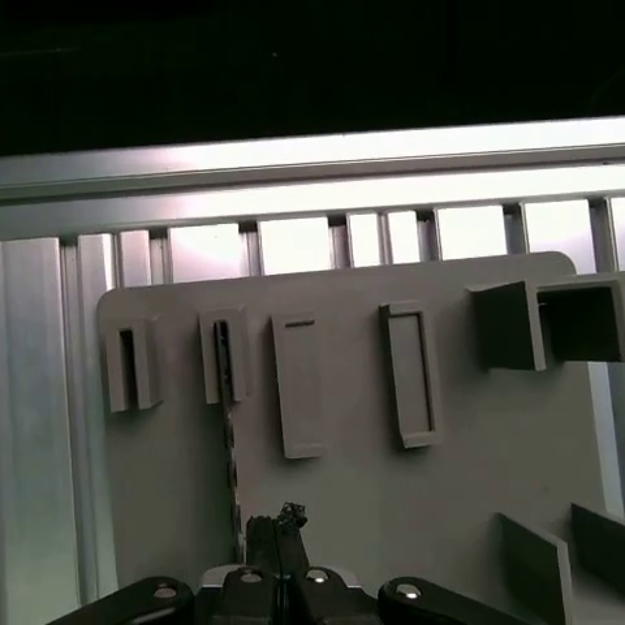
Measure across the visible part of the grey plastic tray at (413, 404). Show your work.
Physical size: about 20.6 cm
Opposite edges: (111, 475), (595, 438)
Apparent size = sqrt((595 - 111)^2 + (475 - 438)^2) = 485 px
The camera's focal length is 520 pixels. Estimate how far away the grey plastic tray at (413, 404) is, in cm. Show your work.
Depth = focal length * physical size / apparent size = 520 * 20.6 / 485 = 22.1 cm
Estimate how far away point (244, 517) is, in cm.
21.2
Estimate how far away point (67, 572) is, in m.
0.217
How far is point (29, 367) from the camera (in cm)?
22.0
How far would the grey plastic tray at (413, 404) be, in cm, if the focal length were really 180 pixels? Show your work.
Depth = focal length * physical size / apparent size = 180 * 20.6 / 485 = 7.6 cm
